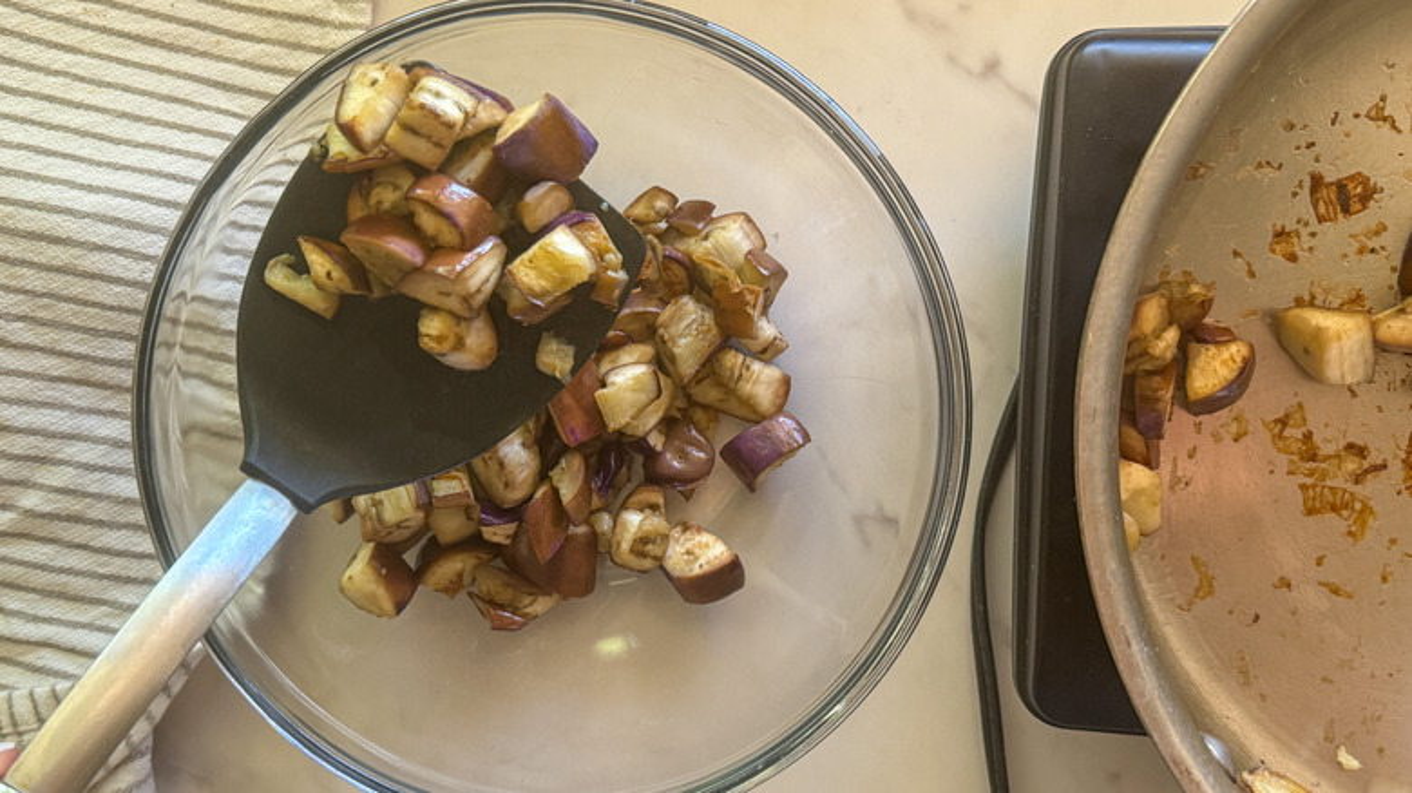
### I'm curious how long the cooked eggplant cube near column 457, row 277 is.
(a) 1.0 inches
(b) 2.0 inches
(a)

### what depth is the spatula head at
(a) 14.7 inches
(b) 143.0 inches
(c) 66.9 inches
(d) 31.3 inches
(a)

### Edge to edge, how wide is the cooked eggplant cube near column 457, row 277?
0.7 inches.

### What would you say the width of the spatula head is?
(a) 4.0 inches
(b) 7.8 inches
(a)

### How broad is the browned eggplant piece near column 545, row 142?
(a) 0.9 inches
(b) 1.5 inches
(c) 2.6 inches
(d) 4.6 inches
(a)

